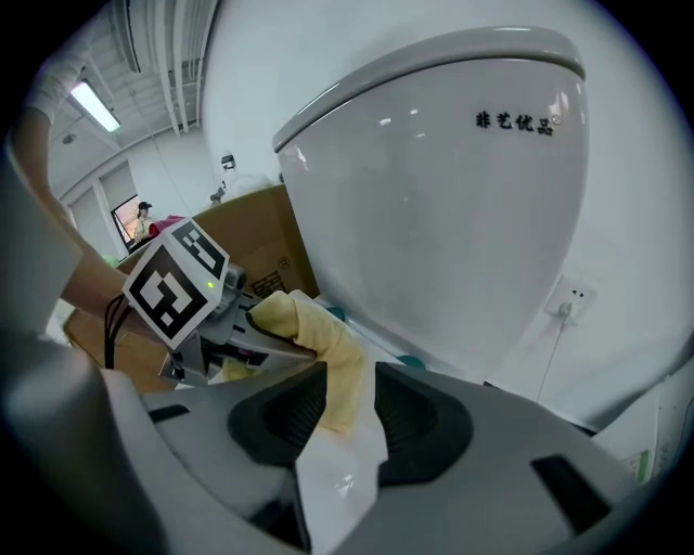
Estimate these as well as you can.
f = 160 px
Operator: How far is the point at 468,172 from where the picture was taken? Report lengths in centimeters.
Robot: It's about 7.7 centimeters away.
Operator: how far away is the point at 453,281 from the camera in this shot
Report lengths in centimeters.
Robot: About 12.3 centimeters from the camera.
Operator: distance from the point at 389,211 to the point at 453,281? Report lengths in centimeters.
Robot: The distance is about 8.1 centimeters.
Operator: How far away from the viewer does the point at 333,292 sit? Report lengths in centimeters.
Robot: 31.2 centimeters, roughly.
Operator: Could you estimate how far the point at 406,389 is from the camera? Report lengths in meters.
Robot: The point at 406,389 sits about 0.066 meters away.
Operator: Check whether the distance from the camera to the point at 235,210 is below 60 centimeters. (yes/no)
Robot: yes
